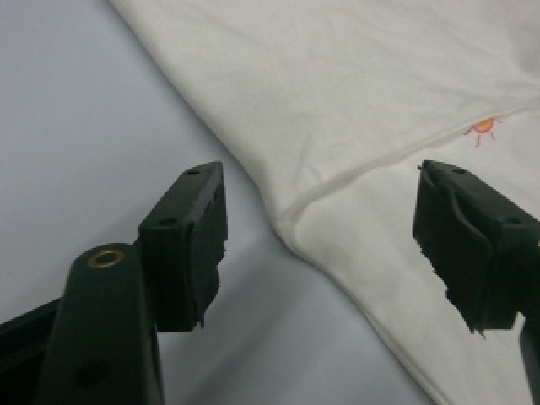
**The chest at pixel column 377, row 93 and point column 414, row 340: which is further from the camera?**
chest at pixel column 377, row 93

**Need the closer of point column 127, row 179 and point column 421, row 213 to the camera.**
point column 421, row 213

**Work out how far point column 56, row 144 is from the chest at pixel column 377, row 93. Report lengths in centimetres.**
13

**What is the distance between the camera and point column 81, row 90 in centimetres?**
14

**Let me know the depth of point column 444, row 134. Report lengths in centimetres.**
16

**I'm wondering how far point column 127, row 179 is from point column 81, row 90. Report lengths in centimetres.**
4

